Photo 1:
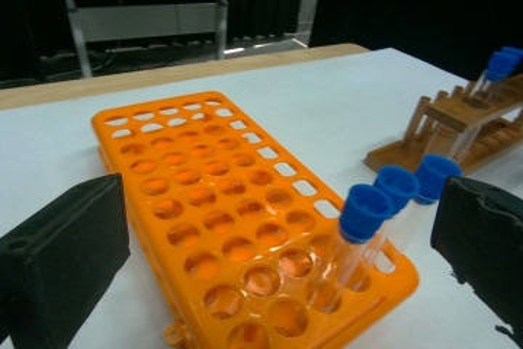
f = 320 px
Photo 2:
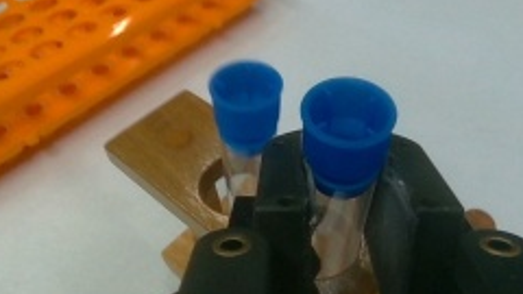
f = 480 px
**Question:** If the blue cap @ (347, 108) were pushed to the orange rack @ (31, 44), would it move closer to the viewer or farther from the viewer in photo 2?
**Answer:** farther

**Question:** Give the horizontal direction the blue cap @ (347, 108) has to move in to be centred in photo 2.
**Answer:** left

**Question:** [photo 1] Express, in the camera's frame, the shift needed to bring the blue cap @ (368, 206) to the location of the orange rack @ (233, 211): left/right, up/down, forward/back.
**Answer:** 2.2 inches to the left / 0.4 inches down / 3.0 inches forward

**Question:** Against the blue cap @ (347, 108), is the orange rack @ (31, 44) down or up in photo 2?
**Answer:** up

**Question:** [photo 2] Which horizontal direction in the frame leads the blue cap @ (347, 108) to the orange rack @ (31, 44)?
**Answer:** left

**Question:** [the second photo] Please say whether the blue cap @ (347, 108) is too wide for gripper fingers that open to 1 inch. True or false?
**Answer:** false

